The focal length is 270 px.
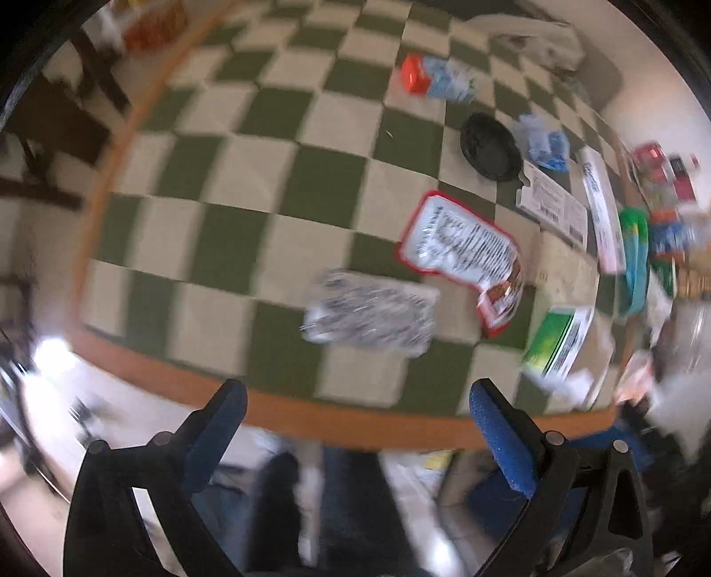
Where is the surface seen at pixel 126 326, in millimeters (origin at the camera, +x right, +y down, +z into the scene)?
(-240, 26, 208)

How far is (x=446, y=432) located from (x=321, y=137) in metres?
0.34

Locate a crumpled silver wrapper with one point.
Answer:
(371, 313)

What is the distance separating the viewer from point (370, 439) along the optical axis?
9.72 inches

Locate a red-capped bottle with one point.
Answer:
(438, 80)

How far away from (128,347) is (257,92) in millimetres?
312

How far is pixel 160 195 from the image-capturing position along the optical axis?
211 mm

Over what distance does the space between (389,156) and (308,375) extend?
8.98 inches

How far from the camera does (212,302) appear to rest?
22.4 centimetres

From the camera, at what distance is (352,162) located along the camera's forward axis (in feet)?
0.79

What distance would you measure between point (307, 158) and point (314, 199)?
4.5cm

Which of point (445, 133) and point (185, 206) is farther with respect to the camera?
point (445, 133)

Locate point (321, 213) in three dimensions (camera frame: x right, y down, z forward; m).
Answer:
(-0.032, -0.080, 0.237)

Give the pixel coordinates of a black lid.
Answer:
(489, 147)

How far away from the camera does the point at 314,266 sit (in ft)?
0.78

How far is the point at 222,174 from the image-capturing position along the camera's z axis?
0.726 feet

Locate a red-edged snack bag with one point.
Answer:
(462, 253)

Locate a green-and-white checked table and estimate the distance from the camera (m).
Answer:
(249, 187), 0.226 m

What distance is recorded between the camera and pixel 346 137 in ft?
0.78

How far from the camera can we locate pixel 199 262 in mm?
221
